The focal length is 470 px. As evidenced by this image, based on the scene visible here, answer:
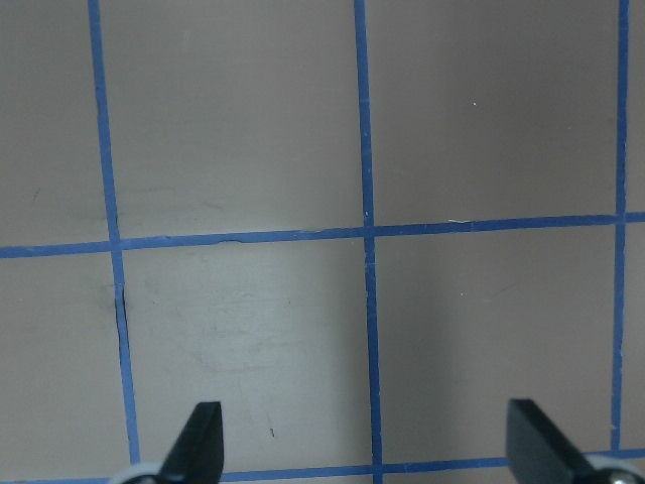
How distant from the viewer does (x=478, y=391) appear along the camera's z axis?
0.460 metres

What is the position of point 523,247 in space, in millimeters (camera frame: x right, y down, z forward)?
(188, 6, 446)

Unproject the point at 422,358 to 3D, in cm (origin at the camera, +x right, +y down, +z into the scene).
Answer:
(9.4, 11.5, 45.6)

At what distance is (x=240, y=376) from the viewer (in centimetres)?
45.7

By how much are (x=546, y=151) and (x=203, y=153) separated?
1.056ft

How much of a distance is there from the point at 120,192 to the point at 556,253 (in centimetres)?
41.9

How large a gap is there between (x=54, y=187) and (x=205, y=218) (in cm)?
14.3

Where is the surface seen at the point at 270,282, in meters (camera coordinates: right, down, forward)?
(-0.054, 0.040, 0.448)

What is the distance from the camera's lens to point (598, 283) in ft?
1.478

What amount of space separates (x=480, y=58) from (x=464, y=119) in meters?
0.056

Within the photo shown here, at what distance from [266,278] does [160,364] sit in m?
0.134

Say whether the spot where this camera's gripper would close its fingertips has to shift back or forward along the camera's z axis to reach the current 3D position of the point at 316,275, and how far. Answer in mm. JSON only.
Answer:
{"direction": "forward", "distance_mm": 287}

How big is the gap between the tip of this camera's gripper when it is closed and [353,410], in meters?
0.320

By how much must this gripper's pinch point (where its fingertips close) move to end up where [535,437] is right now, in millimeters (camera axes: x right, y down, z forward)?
(44, -6, -35)

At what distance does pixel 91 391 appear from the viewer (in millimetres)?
457

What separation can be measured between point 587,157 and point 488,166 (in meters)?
0.094

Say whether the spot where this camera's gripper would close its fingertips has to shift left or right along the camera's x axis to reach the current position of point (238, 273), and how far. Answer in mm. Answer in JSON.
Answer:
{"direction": "left", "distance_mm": 97}

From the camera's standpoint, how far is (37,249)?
1.453 feet

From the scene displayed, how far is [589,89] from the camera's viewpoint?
432 millimetres

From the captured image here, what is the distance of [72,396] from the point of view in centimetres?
45.7

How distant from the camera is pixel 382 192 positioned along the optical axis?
44.0 centimetres

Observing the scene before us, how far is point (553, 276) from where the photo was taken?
1.474 feet
